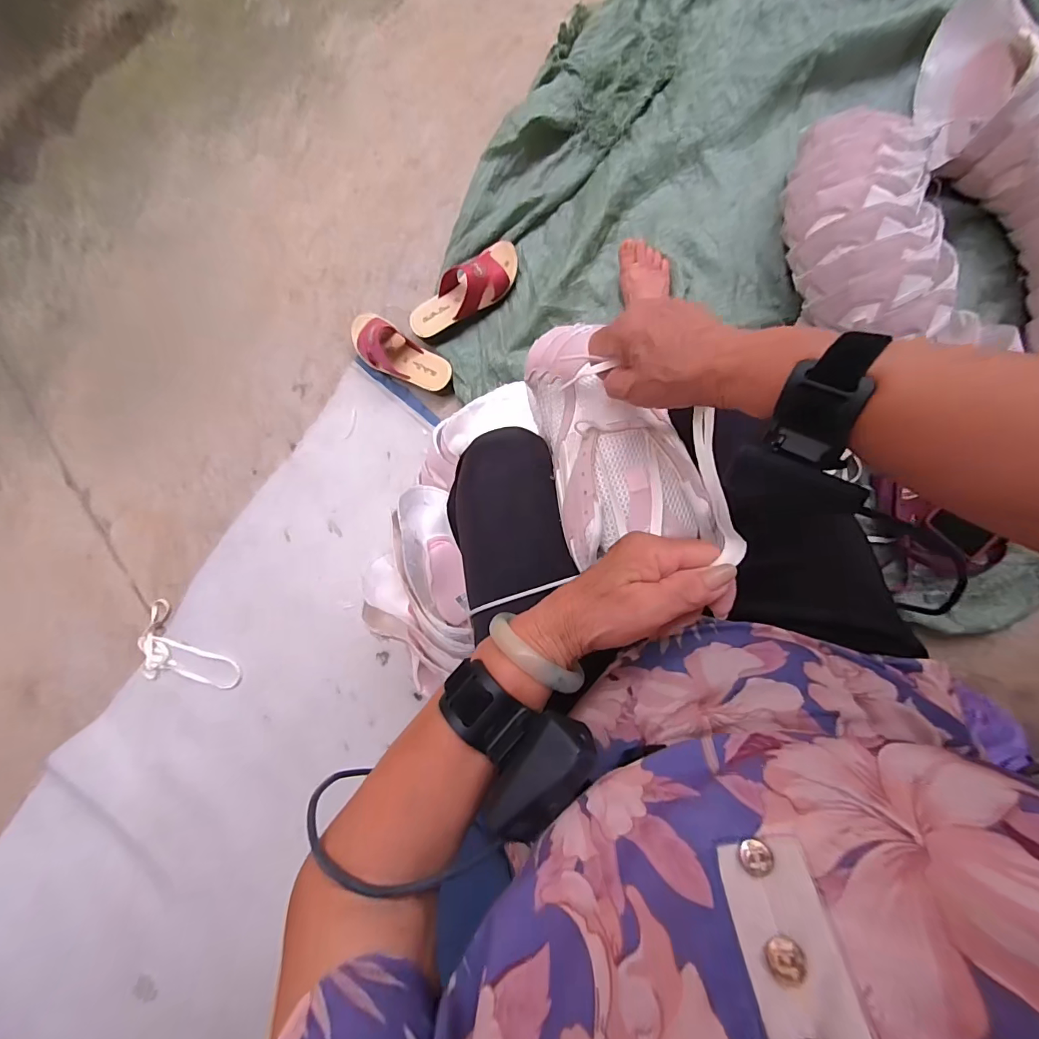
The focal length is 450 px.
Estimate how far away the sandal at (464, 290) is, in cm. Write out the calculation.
Endpoints: (409, 322), (518, 261)
Real size ≈ 22.3 cm
Size in pixels = √((518 - 409)² + (322 - 261)²) = 125 px
Distance from the camera = focal length × real size / size in pixels = 450 × 22.3 / 125 = 80.3 cm
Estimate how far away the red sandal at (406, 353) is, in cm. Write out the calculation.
Endpoints: (351, 324), (446, 388)
Real size ≈ 20.9 cm
Size in pixels = √((446 - 351)² + (388 - 324)²) = 115 px
Distance from the camera = focal length × real size / size in pixels = 450 × 20.9 / 115 = 81.8 cm
